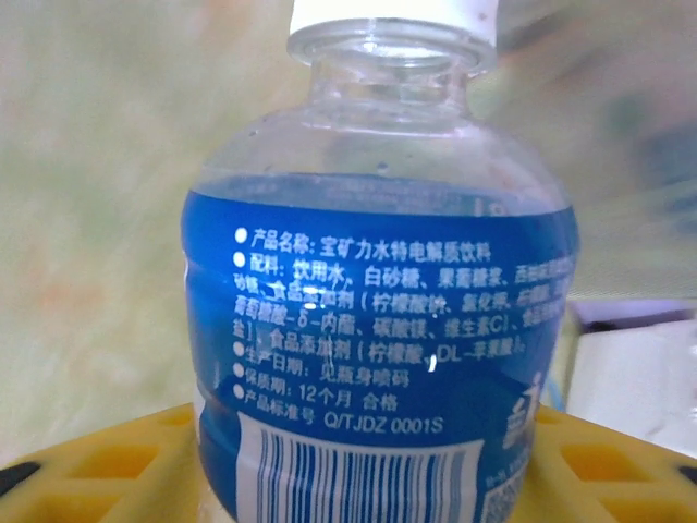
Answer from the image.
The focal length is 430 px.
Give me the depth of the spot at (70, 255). Somewhere near 21.6 cm.
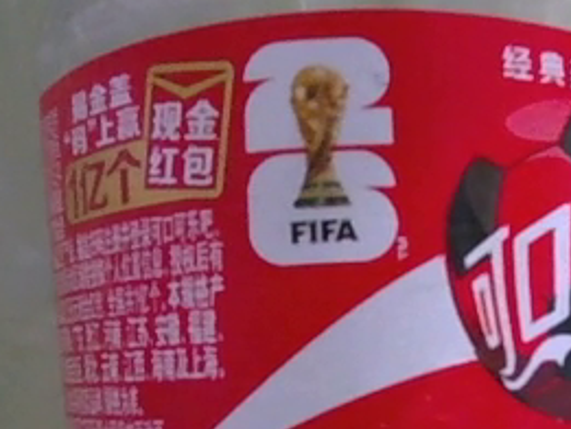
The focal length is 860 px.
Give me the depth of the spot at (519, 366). Somewhere near 6.4 cm.
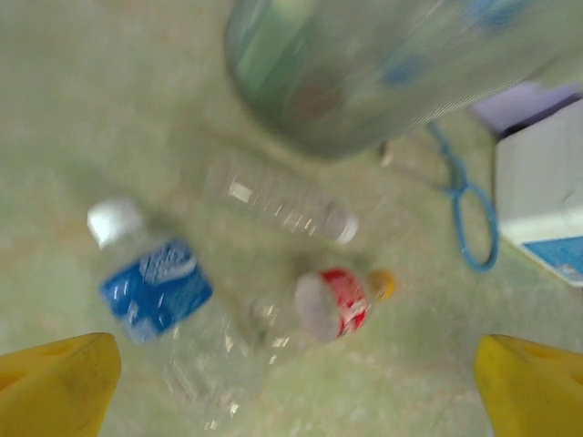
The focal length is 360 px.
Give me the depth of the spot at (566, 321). Somewhere near 64.0 cm.
